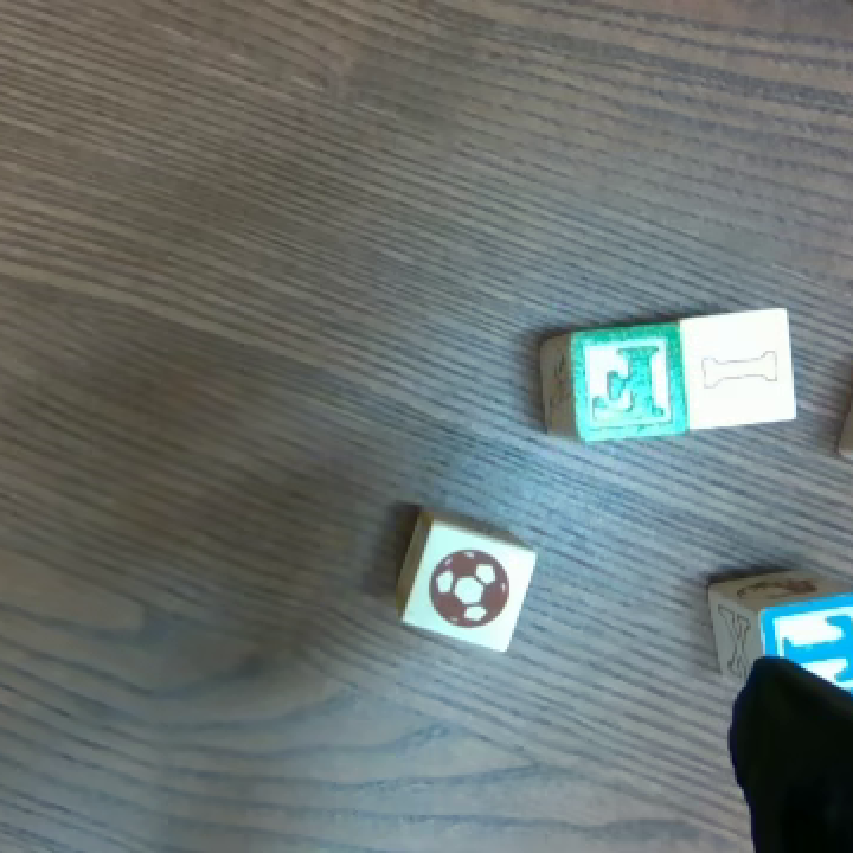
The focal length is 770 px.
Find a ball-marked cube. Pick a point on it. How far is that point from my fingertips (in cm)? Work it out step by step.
Where the fingertips would meet: at (314, 702), depth ~ 9.5 cm
Ball-marked cube: at (465, 579), depth ~ 21.1 cm
Ahead = object depth - fingertip depth = 21.1 - 9.5 = 11.6 cm
Right of the fingertips ~ 4.0 cm
Down from the fingertips ~ 0.7 cm
Distance = sqrt(ahead**2 + right**2 + down**2) = sqrt(11.6**2 + 4.0**2 + 0.7**2) = 12.3 cm
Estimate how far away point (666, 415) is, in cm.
20.9
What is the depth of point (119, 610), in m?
0.243
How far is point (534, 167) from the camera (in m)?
0.239
